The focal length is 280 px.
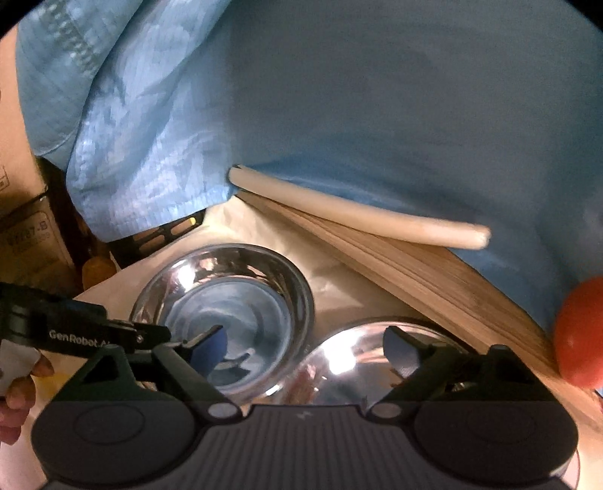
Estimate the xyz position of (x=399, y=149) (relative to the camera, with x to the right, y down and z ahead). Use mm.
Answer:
(72, -82, 194)

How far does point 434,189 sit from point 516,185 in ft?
0.217

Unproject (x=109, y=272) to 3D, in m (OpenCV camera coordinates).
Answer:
(-0.213, 0.016, 0.251)

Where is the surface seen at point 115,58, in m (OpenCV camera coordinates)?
(-0.120, -0.126, 0.110)

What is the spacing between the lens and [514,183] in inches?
5.73

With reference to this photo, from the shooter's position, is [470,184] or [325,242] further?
[325,242]

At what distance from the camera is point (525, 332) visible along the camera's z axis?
13.0cm

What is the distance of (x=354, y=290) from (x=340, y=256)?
4.2 cm

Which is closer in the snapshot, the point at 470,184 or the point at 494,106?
the point at 494,106

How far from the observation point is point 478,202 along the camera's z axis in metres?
0.175

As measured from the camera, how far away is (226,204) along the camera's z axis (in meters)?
0.292

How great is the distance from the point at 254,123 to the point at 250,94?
0.094ft

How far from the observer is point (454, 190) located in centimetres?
18.4

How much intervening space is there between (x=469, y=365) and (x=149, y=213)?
0.295 meters

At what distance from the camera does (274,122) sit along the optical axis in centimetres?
22.5

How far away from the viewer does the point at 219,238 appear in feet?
0.990

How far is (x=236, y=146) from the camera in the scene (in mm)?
252

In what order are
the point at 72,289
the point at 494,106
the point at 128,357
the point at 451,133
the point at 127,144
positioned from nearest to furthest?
1. the point at 128,357
2. the point at 494,106
3. the point at 451,133
4. the point at 127,144
5. the point at 72,289

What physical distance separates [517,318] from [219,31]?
0.301 metres

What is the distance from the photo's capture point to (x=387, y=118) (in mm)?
180

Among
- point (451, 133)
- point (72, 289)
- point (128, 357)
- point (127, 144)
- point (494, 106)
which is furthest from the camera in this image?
point (72, 289)

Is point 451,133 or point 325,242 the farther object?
point 325,242

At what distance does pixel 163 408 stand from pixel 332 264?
0.222 metres
